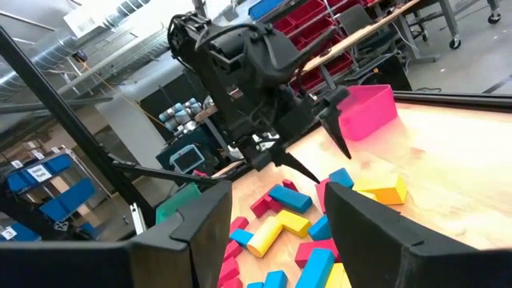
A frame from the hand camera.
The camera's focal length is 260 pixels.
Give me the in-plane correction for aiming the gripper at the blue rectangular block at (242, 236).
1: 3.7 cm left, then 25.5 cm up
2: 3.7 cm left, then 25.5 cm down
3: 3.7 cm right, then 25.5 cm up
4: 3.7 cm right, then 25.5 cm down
2
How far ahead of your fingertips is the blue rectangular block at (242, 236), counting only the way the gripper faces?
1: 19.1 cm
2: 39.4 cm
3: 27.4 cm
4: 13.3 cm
3
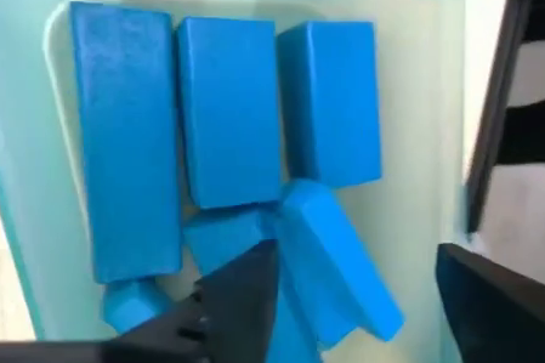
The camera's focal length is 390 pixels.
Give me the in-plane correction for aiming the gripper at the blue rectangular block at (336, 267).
0.4 cm left, then 1.8 cm down.
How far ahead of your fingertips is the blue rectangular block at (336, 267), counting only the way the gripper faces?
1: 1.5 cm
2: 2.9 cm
2
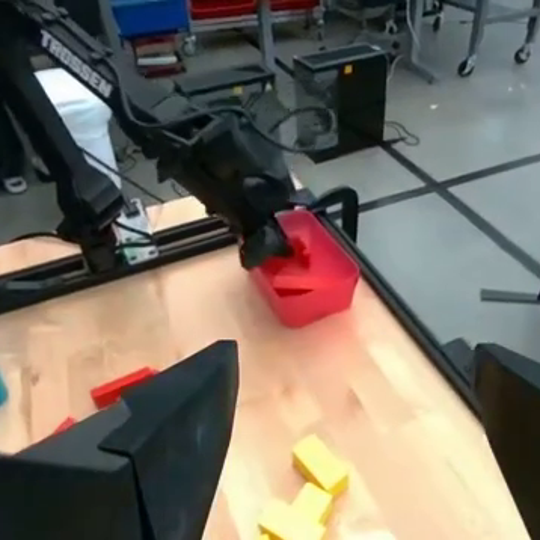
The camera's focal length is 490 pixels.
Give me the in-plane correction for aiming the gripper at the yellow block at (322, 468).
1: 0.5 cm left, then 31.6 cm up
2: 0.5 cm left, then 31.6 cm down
2
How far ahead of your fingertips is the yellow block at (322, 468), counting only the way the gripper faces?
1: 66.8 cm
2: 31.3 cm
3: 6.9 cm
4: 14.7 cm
2
